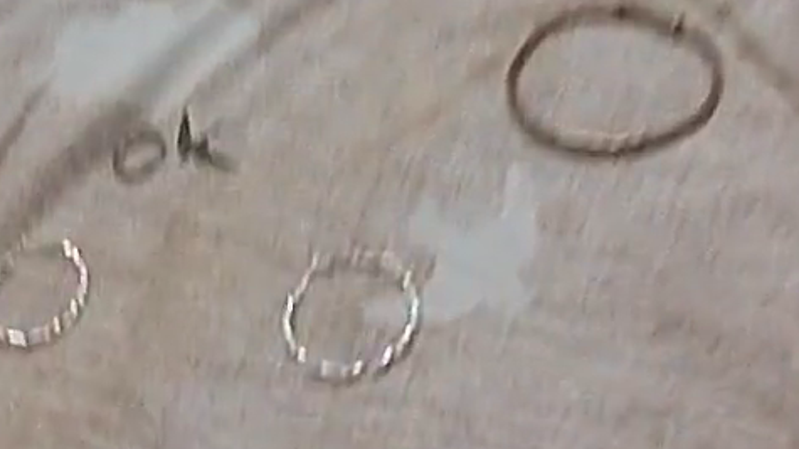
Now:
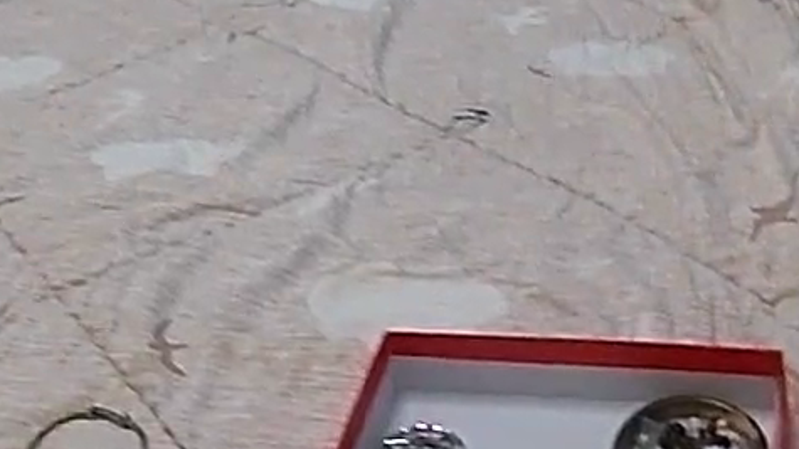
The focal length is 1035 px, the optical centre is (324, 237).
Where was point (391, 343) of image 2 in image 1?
out of view
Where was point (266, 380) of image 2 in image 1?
out of view
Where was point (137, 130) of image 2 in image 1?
out of view
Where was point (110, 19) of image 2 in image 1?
out of view
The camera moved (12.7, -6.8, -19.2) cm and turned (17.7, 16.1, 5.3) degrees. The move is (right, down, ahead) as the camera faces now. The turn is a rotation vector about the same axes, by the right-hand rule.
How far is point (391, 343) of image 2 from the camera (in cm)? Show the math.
Same point in image 1: out of view, so can't triangulate
Estimated depth ≈ 52.9 cm
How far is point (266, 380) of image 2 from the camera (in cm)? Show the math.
Same point in image 1: out of view, so can't triangulate
Estimated depth ≈ 55.6 cm
